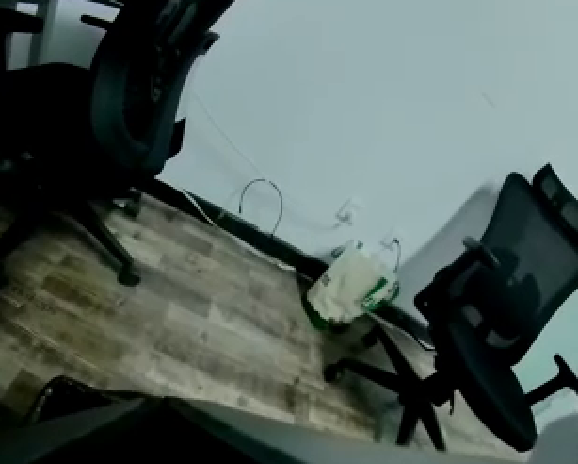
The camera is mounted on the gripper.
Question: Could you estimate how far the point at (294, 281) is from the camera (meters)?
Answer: Approximately 1.348 meters.

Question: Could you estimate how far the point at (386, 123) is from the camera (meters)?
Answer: Approximately 1.132 meters.

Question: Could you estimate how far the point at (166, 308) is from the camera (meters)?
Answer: Approximately 0.782 meters.

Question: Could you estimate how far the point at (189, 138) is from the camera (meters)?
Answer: Approximately 1.078 meters.

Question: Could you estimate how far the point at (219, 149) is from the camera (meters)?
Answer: Approximately 1.117 meters.

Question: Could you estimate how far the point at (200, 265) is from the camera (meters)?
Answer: Approximately 1.032 meters.

